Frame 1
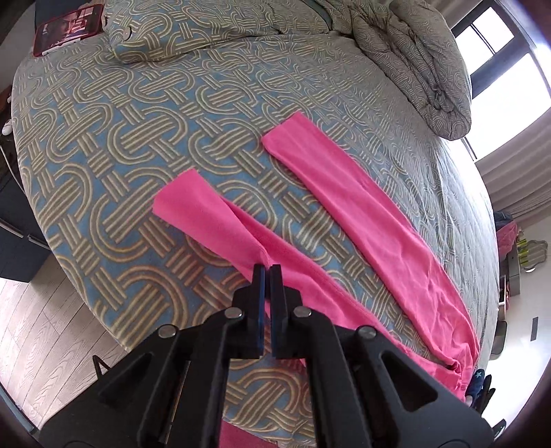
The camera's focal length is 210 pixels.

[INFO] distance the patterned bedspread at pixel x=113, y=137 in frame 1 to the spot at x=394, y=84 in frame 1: 86 centimeters
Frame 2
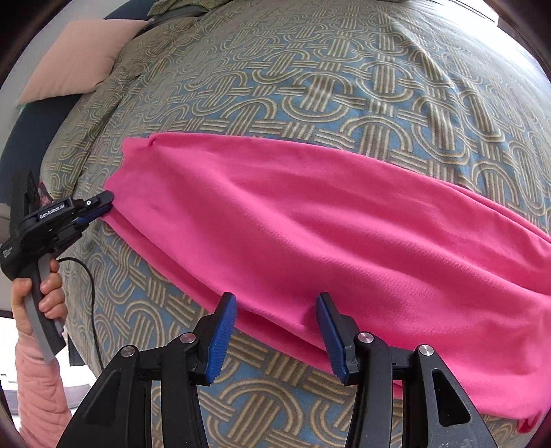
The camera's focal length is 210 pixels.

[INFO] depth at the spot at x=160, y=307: 16 centimeters
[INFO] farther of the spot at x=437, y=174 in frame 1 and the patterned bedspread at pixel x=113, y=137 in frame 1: The spot at x=437, y=174 in frame 1
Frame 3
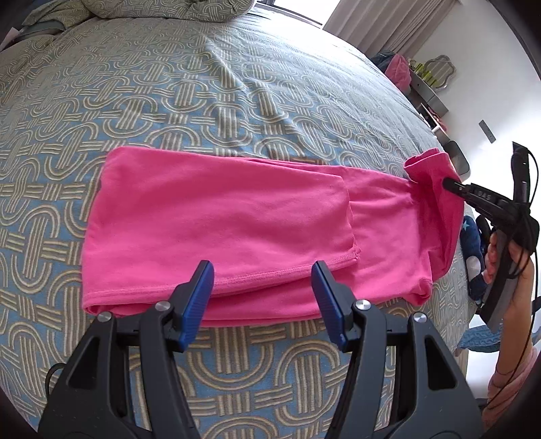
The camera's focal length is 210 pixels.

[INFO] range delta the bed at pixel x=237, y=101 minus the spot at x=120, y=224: 13 centimeters
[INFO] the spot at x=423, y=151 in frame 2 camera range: 13 centimeters
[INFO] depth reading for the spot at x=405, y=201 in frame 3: 28 centimeters
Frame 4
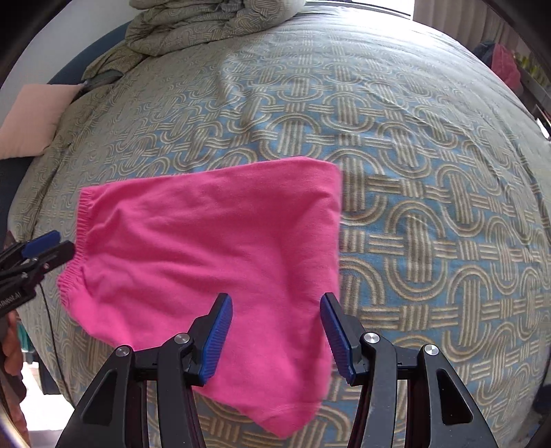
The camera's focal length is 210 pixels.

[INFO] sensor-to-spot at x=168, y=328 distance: 14 centimeters
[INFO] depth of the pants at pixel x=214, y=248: 16 centimeters
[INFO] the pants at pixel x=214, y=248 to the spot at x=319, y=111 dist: 21 centimeters
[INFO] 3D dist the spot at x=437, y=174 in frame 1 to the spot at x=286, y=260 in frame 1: 54 centimeters
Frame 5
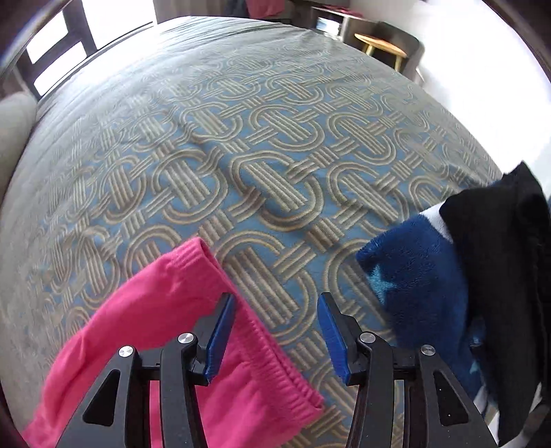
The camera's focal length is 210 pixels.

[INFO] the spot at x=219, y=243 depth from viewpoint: 16 centimeters
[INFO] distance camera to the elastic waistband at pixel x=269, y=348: 12 centimeters
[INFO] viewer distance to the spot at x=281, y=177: 18 centimeters
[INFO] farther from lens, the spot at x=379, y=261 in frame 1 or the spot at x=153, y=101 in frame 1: The spot at x=379, y=261 in frame 1
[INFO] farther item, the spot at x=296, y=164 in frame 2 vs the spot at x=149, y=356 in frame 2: The spot at x=296, y=164 in frame 2
